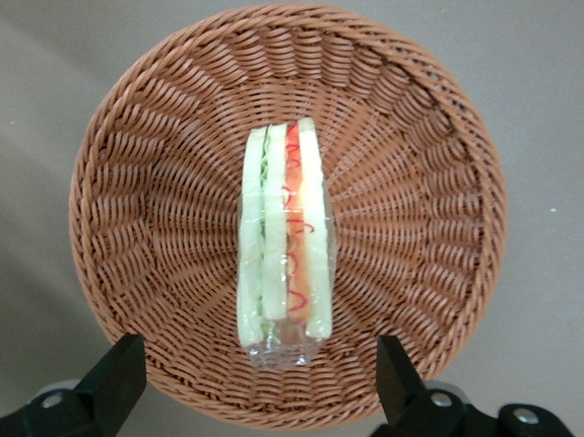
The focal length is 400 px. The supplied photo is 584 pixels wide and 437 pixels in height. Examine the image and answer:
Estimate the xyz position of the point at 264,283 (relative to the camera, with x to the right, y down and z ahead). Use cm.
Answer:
(-1.4, 3.4, 20.6)

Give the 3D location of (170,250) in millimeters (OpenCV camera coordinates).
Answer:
(-96, 26, 310)

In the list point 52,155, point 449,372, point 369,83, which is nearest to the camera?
point 369,83

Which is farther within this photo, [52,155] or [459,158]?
[52,155]

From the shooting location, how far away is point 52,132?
30.9cm

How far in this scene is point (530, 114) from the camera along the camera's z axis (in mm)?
294

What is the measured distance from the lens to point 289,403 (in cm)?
29.5

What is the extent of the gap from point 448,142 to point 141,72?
0.203 m

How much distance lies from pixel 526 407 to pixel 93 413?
0.116m

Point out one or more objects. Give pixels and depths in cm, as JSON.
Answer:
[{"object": "basket", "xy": [149, 169], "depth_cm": 29.7}]

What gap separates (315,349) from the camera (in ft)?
0.672

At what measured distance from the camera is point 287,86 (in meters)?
0.283

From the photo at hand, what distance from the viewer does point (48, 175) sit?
0.316m

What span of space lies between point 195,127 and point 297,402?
0.720ft

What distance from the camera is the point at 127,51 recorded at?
0.296 meters

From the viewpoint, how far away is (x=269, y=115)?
0.286 m

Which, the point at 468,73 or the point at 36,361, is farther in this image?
the point at 36,361

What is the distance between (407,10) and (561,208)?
0.635 ft
